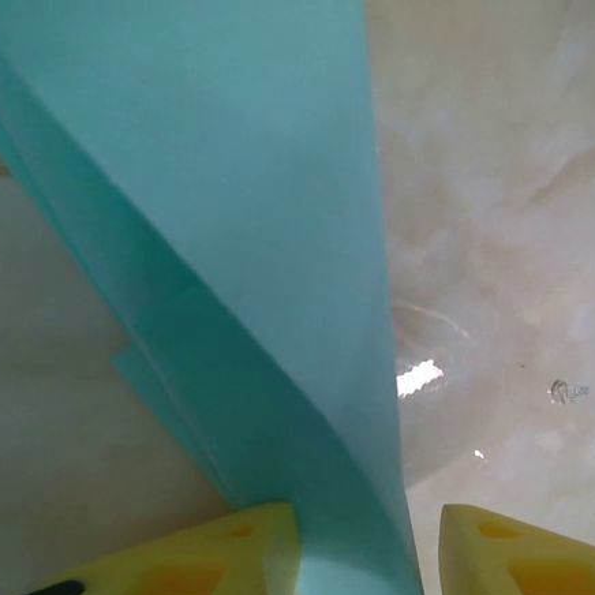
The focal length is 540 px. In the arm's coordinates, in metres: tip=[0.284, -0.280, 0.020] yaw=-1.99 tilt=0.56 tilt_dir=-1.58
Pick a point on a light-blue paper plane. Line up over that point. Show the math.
Light-blue paper plane: at (190, 139)
Where the gripper would land: (365, 526)
Error right in the picture ≈ -0.025 m
Error up in the picture ≈ 0.063 m
Picture right, in the arm's axes = (cos(yaw), sin(yaw)) = (cos(-1.99), sin(-1.99)) = (-0.407, -0.913)
Picture up, in the arm's axes = (-sin(yaw), cos(yaw)) = (0.913, -0.407)
Move = error right * picture right + error up * picture up = -0.025 * (-0.407, -0.913) + 0.063 * (0.913, -0.407) = (0.068, -0.003) m
Target = tip + move = (0.284, -0.280) + (0.068, -0.003) = (0.352, -0.283) m
Distance to move = sqrt(0.068^2 + (-0.003)^2) = 0.068 m
Lined up before the move (within 0.02 m)? 0.068 >= 0.02, so no
